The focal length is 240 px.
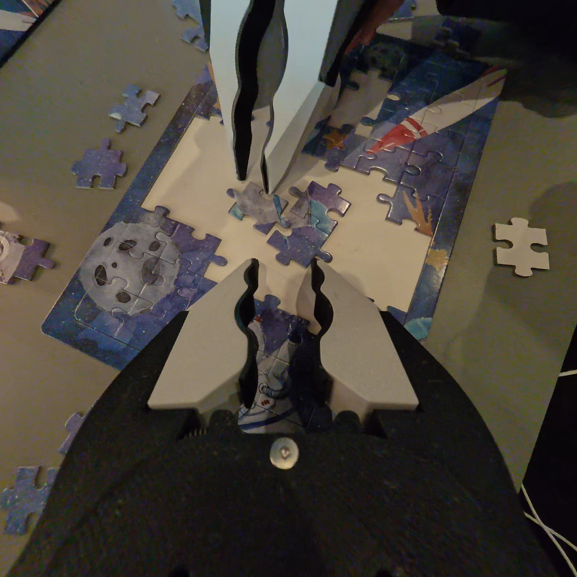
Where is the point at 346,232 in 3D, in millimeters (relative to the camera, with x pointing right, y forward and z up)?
(38, 158, 36)

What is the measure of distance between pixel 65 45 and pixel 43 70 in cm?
2.8

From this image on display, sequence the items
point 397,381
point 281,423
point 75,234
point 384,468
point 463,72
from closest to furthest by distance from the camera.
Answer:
point 384,468 < point 397,381 < point 281,423 < point 75,234 < point 463,72

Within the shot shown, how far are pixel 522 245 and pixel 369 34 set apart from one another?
15.6 cm

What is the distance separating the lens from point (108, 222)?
16.3 cm

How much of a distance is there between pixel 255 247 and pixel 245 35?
0.105 meters

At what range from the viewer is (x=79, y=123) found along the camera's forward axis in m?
0.181

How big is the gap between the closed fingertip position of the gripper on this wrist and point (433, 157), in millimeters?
127

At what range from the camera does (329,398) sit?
7.3cm

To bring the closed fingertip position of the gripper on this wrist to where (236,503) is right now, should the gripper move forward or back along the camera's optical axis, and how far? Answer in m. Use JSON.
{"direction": "back", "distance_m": 0.109}

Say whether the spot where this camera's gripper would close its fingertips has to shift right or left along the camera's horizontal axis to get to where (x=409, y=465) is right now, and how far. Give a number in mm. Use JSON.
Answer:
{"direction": "right", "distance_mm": 24}

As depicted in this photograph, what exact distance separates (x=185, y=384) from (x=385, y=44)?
0.272 metres

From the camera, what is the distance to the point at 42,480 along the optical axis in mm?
131

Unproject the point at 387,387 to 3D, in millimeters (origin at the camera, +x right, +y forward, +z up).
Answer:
(28, 68, -28)

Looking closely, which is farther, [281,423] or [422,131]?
[422,131]

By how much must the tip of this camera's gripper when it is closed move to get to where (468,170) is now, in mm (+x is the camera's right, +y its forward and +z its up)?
(123, 13, 66)

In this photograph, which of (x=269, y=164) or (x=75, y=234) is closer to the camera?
(x=269, y=164)

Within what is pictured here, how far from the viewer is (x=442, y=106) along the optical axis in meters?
0.177

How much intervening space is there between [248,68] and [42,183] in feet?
0.534

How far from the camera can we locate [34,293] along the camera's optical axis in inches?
6.04

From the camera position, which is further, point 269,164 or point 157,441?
point 269,164

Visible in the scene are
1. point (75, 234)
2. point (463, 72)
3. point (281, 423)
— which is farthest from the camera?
point (463, 72)

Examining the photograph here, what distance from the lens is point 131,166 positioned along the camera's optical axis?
17.3cm

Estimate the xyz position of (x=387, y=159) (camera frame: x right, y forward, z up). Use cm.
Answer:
(6.9, 16.9, 9.0)

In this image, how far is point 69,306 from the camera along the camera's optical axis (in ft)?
0.495

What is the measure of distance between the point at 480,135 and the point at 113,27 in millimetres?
303

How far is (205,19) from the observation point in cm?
12.1
